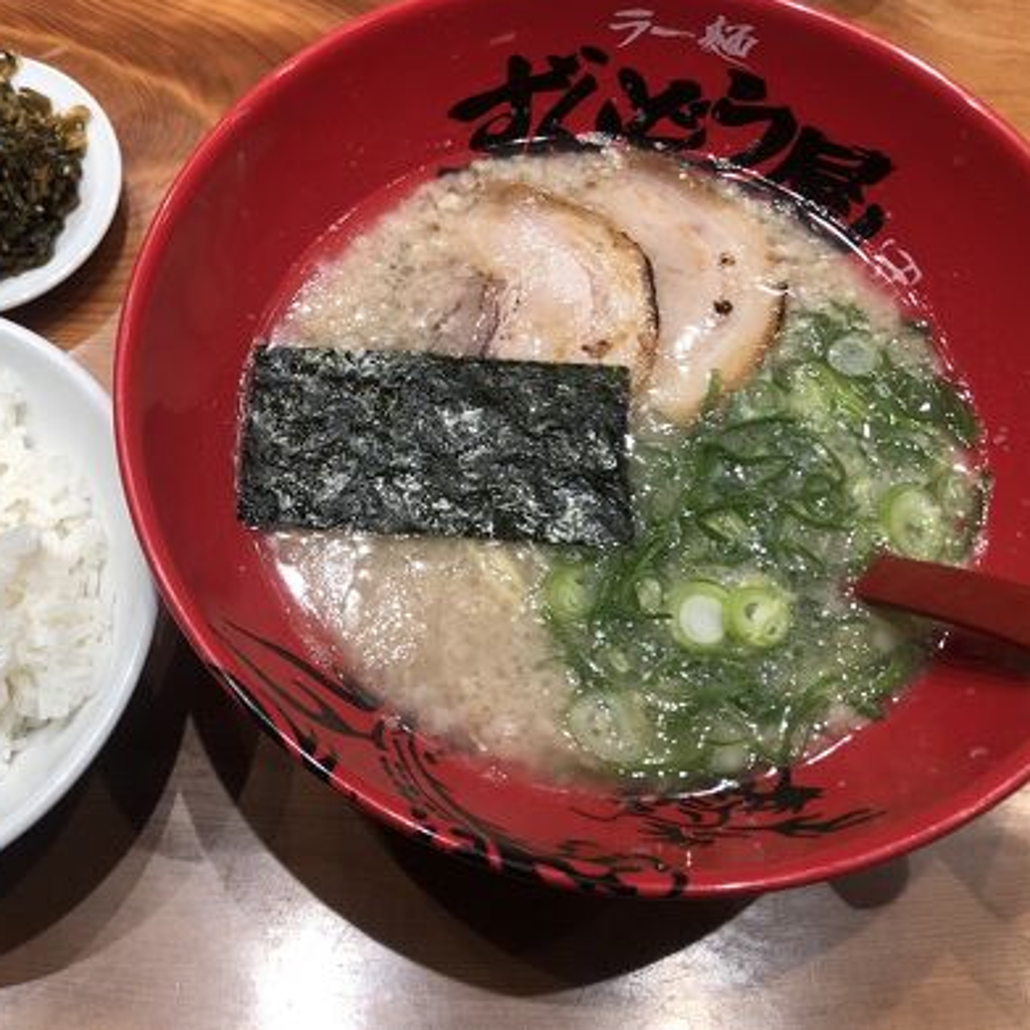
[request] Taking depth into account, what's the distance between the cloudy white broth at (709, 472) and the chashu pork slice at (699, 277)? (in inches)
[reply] 1.9
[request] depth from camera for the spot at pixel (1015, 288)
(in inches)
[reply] 13.6
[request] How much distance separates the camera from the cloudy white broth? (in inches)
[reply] 13.7
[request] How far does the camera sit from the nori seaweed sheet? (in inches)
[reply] 13.9
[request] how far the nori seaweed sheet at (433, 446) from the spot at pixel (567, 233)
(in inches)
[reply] 2.3
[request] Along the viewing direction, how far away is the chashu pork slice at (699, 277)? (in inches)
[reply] 14.7
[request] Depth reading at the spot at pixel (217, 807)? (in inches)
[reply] 13.8
